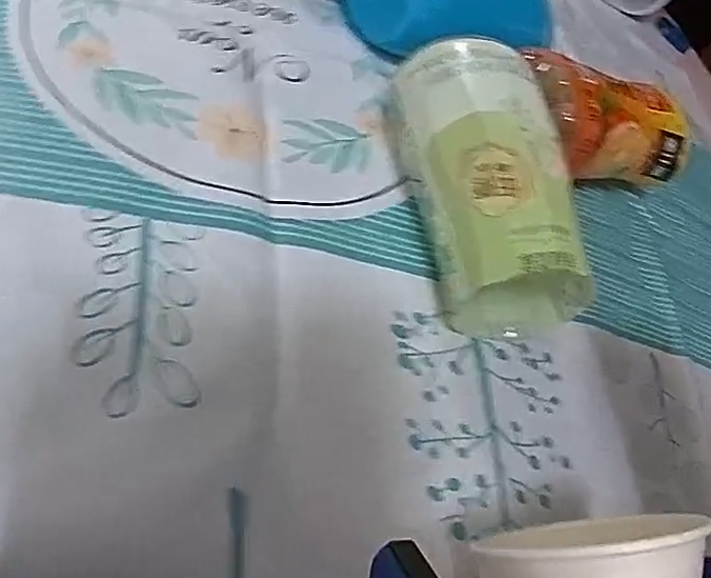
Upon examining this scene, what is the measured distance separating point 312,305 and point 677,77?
578 millimetres

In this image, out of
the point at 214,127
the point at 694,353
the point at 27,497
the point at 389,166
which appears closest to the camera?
the point at 27,497

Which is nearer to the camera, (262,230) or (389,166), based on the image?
(262,230)

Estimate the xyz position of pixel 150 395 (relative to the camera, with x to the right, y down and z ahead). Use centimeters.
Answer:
(-5.7, 3.0, 17.3)

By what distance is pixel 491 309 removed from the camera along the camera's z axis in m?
0.227

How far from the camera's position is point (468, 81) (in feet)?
0.766

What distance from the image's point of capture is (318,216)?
0.239 meters

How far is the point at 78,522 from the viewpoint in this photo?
0.478 feet

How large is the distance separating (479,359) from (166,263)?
4.76 inches

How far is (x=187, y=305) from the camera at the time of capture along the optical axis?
0.634ft

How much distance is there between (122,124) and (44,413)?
0.369 feet

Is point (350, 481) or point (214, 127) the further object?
point (214, 127)

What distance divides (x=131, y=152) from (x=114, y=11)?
85 millimetres

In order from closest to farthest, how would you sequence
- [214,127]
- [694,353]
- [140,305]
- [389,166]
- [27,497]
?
[27,497], [140,305], [214,127], [389,166], [694,353]

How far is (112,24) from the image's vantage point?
0.244 metres

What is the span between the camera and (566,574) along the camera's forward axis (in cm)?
14.2

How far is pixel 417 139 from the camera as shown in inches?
9.56

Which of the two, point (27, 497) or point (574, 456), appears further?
point (574, 456)

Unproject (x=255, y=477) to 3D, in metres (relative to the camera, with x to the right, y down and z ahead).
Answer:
(-0.028, 0.053, 0.176)

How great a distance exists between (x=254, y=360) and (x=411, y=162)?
0.353ft

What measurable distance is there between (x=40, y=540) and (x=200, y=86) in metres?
0.181

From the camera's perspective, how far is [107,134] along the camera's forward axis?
21.3 cm

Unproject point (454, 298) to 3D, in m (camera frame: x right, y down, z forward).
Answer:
(0.035, 0.003, 0.224)
